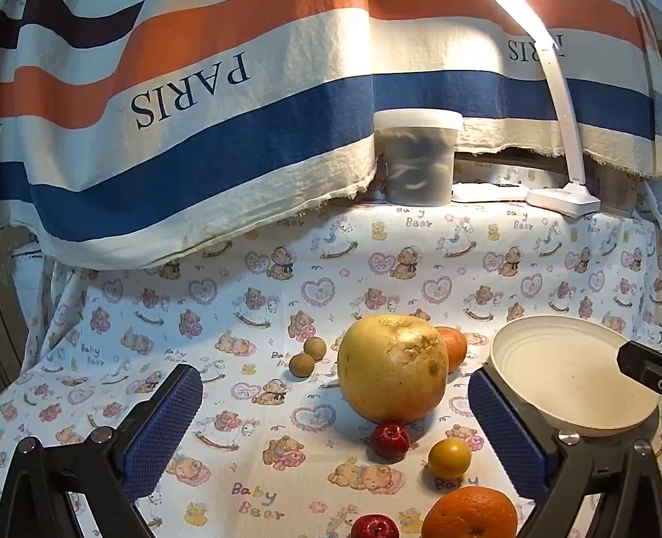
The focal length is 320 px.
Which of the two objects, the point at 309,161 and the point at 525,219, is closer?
the point at 309,161

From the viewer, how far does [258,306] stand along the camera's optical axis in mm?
342

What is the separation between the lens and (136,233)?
0.865ft

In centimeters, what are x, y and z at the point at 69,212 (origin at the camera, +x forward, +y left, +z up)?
(23.8, 26.9, 6.0)

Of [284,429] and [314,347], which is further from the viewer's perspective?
[314,347]

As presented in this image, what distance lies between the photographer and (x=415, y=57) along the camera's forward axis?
330 millimetres

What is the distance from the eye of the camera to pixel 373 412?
20.5 cm

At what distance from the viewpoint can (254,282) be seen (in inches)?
13.25

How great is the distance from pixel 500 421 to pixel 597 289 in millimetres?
421

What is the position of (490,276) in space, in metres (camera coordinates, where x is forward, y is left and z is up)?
(0.334, -0.185, -0.008)

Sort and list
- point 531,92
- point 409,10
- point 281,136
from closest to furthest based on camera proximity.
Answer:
point 281,136
point 409,10
point 531,92

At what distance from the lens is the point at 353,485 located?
0.167 meters

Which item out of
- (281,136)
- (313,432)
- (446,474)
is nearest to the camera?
(446,474)

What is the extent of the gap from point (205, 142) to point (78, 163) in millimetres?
149

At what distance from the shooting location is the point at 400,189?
33.5 cm

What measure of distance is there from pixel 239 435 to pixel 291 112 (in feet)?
0.907

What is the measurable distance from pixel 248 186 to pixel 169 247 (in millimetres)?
94

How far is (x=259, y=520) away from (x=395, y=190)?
0.331 meters

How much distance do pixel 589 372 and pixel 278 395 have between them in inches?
12.22

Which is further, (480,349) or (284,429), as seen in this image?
(480,349)

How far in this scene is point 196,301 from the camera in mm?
337

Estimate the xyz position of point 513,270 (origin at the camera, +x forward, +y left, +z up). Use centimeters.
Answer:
(33.2, -21.8, 0.0)

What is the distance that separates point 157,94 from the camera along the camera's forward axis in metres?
0.233
